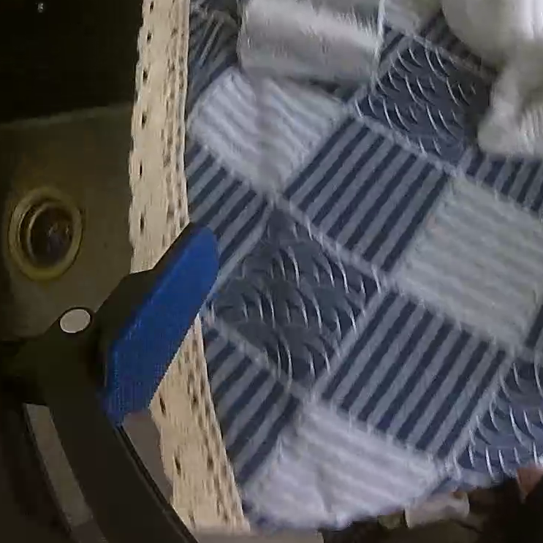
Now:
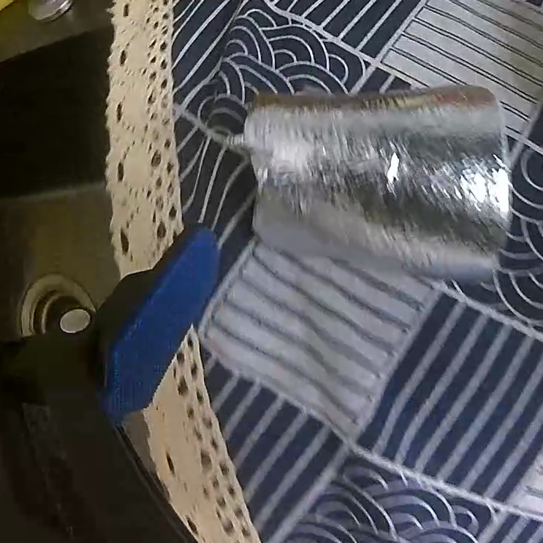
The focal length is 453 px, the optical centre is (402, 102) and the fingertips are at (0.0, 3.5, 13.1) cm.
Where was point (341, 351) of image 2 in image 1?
[279, 138]
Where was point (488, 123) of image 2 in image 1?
out of view
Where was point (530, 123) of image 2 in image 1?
[418, 26]
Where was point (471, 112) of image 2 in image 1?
out of view
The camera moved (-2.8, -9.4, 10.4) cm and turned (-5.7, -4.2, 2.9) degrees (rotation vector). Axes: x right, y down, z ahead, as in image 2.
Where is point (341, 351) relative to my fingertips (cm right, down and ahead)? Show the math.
Same point in image 1: (279, 138)
Lens distortion: too large to triangulate
Depth by eye ≈ 15.1 cm
Right of the camera ≈ -2.3 cm
Down from the camera ≈ 9.4 cm
Offset = (right, down, depth) − fingertips = (-2.3, 9.4, 15.1) − (0.0, 3.5, 13.1) = (-2.3, 5.9, 2.0) cm
Between the fingers? no
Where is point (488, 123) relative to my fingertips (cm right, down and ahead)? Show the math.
Same point in image 1: out of view, so can't triangulate
Depth by eye ≈ 13.9 cm
Right of the camera = (x − centre x) × depth ÷ focal length = (488 − 402) × 13.9 ÷ 453 = 2.6 cm
Down from the camera = (y − centre y) × depth ÷ focal length = (123 − 102) × 13.9 ÷ 453 = 0.6 cm
Offset = (right, down, depth) − fingertips = (2.6, 0.6, 13.9) − (0.0, 3.5, 13.1) = (2.6, -2.9, 0.8) cm
Between the fingers? no
